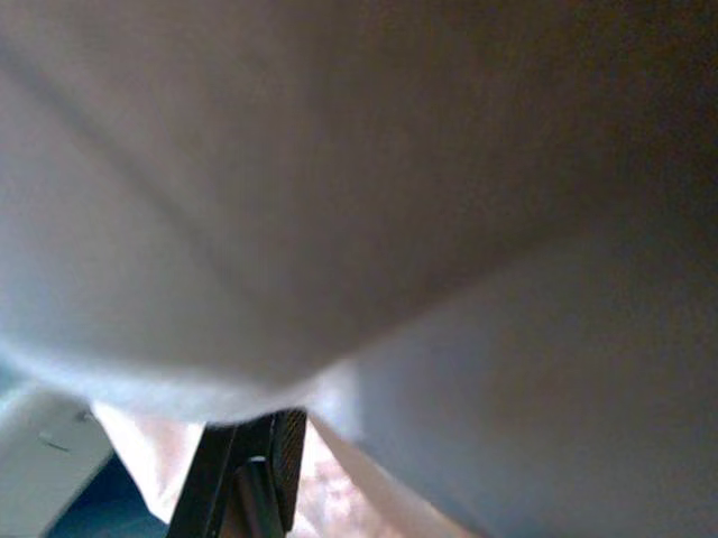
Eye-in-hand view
Judging by eye, the surface at 147,235 is 80 millimeters from the camera.
The surface at 1,85 has a depth from the camera of 75 millimeters.
The surface at 60,107 is at a depth of 75 millimeters.
From the viewpoint of this photo, the surface at 244,330 is 78 millimeters away.
Judging by eye, the surface at 193,516 is 65 millimeters from the camera.
Taking depth into account, the surface at 278,242 and the surface at 272,222 are 3 millimeters apart.
The camera is separated from the surface at 278,242 by 75 millimeters.
The distance between the lens and the surface at 272,222 is 74 millimeters.
